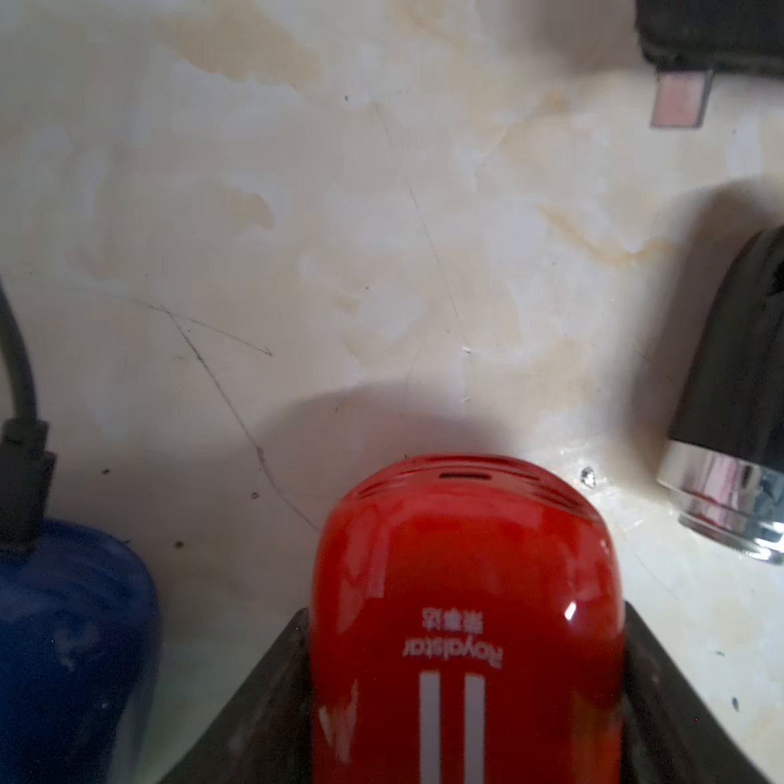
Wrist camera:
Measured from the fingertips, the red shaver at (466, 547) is 3.8 centimeters away.
